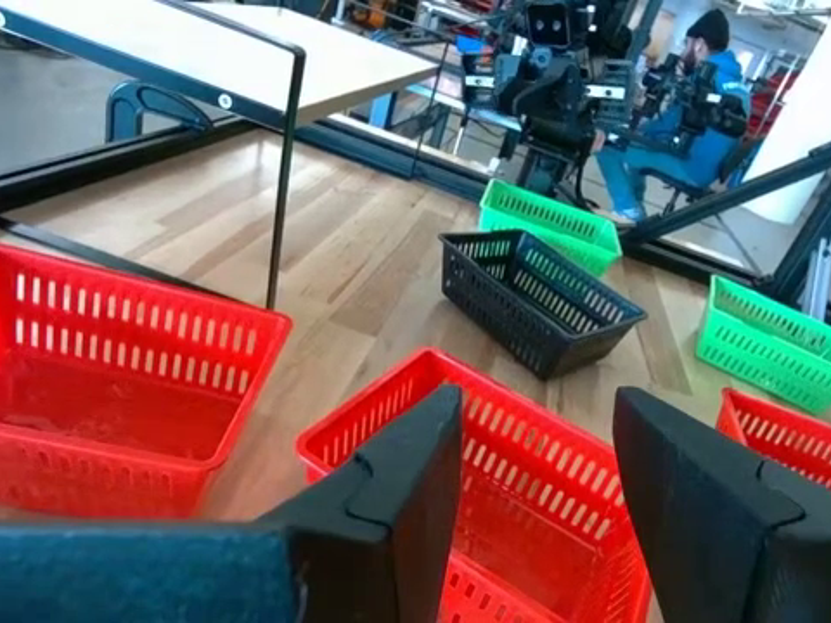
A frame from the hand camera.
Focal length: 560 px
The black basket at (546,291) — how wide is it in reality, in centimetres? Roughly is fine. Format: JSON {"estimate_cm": 17}
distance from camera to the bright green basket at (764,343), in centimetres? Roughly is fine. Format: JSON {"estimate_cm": 53}
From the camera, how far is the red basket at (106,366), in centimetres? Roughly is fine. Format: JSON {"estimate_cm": 30}
